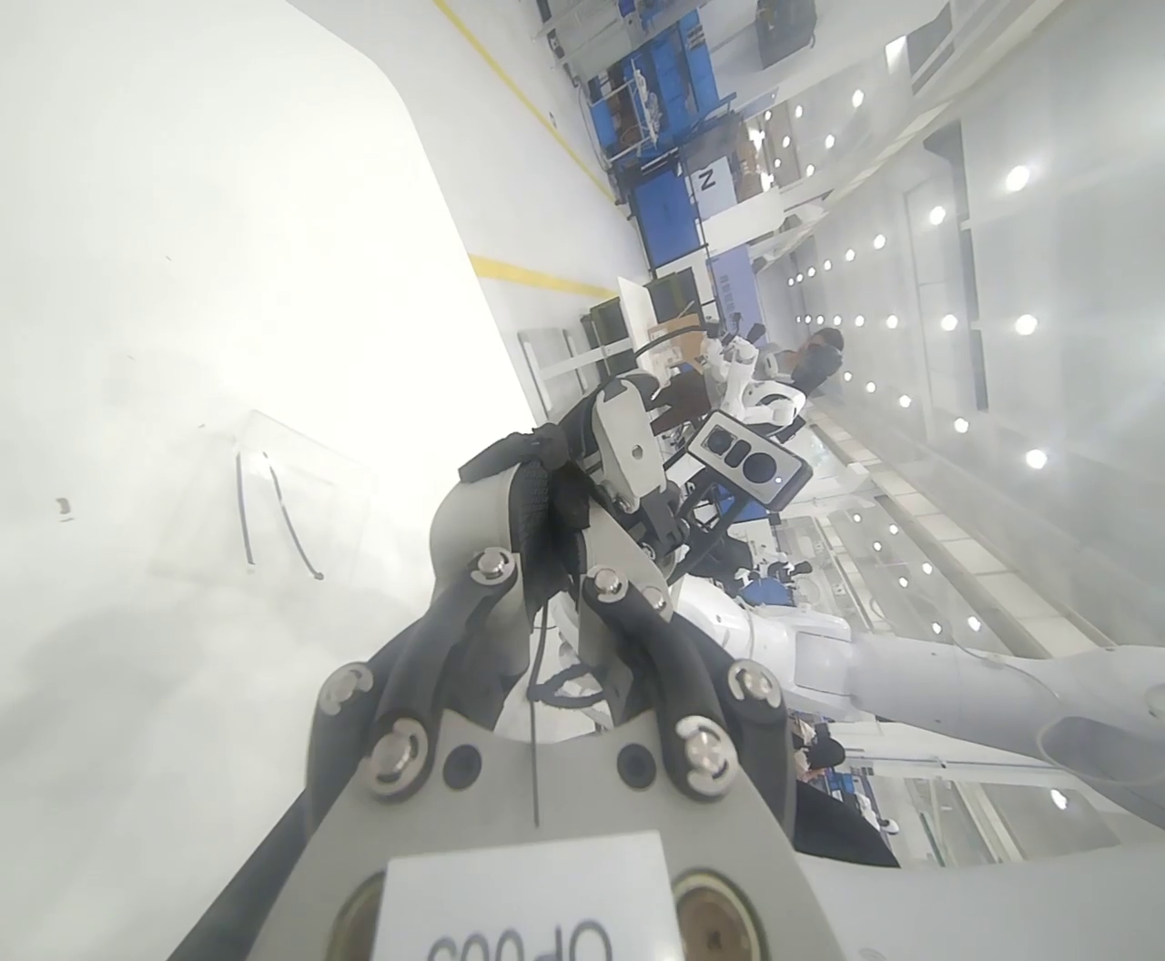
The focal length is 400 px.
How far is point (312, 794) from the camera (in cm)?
6.3
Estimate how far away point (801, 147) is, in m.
5.595
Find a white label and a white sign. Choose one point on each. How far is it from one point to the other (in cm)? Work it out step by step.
White label: pixel (596, 899), depth ≈ 4.7 cm
White sign: pixel (714, 188), depth ≈ 536.5 cm
Gap in the image plane ≈ 435.6 cm
Depth gap = 536.5 - 4.7 = 531.8 cm
Distance = √(gap in the image plane² + depth gap²) = √(435.6² + 531.8²) = 687.4 cm
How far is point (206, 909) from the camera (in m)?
0.213
